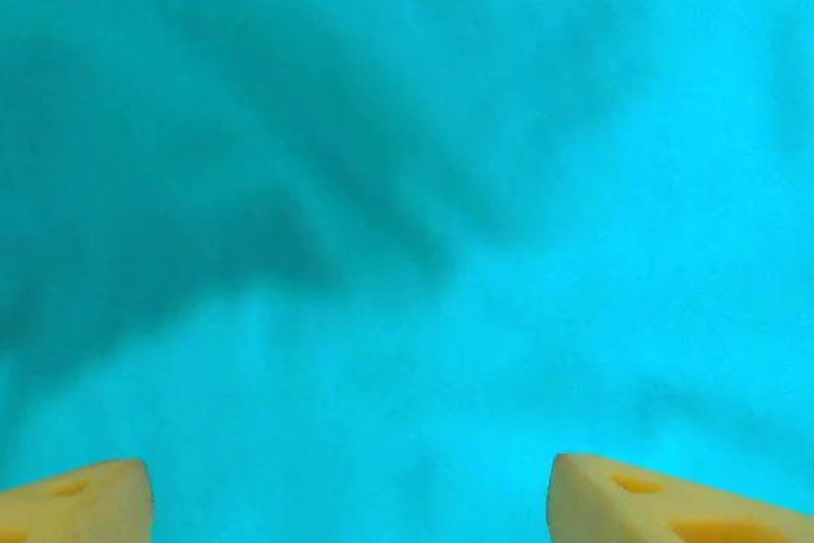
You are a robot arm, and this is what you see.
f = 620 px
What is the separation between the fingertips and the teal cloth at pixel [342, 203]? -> 7.0 centimetres
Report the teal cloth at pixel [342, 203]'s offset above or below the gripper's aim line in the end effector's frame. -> up: 2.1 centimetres
